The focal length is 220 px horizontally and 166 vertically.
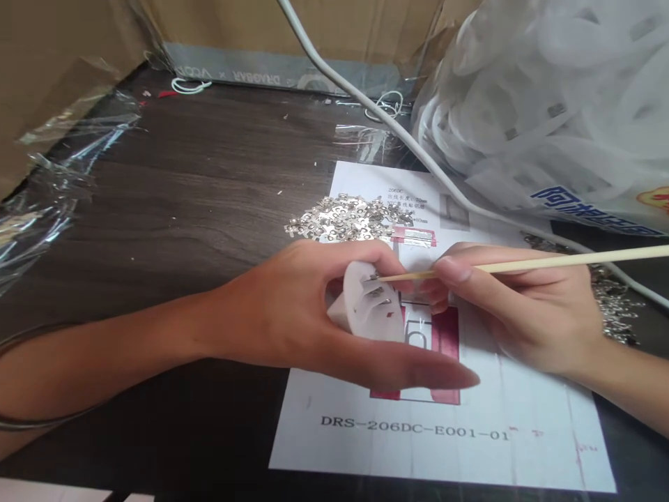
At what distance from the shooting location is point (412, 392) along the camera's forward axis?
5.67 inches

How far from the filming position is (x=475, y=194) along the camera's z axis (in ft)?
0.644

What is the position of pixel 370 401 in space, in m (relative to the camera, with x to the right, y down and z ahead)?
(0.023, 0.128, 0.140)

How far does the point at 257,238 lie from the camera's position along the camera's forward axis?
176 mm

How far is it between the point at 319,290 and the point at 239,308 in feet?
0.122

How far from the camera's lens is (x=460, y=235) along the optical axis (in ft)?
0.630

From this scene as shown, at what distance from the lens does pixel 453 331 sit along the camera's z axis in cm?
16.0

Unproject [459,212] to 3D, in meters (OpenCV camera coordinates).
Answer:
(0.115, -0.046, 0.200)

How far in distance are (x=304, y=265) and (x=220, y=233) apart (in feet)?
0.364

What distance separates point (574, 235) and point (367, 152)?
0.722 ft

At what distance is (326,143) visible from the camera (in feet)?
0.713

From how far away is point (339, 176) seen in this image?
204mm

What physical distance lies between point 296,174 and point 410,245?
5.25 inches

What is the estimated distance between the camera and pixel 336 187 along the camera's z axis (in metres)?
0.199

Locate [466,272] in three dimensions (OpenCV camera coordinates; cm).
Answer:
(6.3, 1.4, 10.4)

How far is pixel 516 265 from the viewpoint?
10.8 centimetres

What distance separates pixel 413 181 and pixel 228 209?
0.563ft
